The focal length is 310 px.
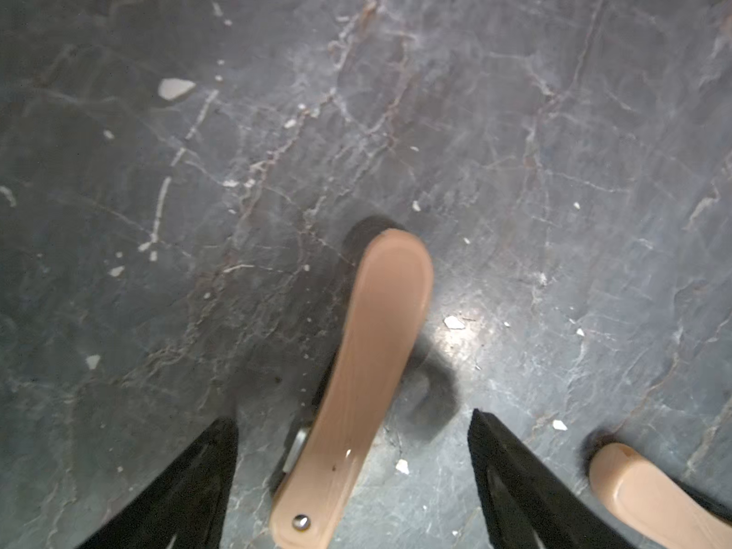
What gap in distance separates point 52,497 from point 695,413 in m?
0.220

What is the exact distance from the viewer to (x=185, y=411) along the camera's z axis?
92 mm

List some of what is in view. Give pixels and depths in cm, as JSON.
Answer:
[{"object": "table", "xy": [107, 239], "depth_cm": 8.1}, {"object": "tan knife", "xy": [372, 362], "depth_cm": 8.8}]

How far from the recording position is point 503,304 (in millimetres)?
102

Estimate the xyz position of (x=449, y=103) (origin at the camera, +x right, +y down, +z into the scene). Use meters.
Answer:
(0.024, -0.046, 0.088)

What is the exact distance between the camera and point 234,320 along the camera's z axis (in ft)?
0.294

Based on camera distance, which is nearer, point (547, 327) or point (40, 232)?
point (40, 232)

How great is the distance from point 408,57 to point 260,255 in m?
0.067

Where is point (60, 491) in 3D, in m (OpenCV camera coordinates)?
(-0.092, 0.061, 0.091)

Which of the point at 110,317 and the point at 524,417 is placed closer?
the point at 110,317

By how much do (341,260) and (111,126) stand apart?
0.069 m

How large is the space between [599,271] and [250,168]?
11.5 centimetres

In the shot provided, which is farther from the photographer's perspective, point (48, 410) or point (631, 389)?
point (631, 389)

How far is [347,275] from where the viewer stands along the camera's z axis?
0.092m

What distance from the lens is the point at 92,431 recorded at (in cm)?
8.9

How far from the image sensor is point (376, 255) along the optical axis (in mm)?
83

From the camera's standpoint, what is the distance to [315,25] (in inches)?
3.12

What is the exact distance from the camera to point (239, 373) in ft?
0.304
